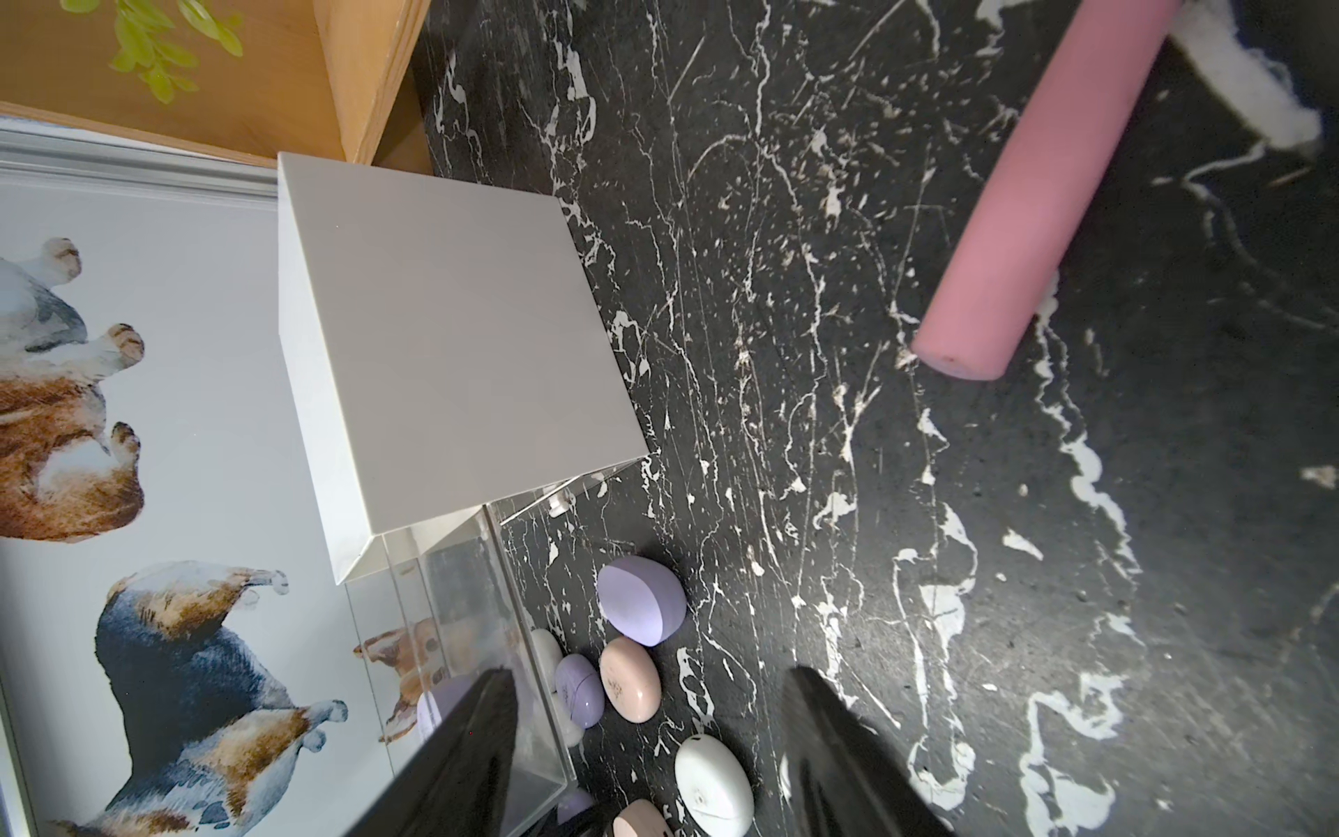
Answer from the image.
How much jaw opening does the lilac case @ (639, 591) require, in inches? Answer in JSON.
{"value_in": 2}
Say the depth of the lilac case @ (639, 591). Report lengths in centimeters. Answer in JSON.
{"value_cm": 27}
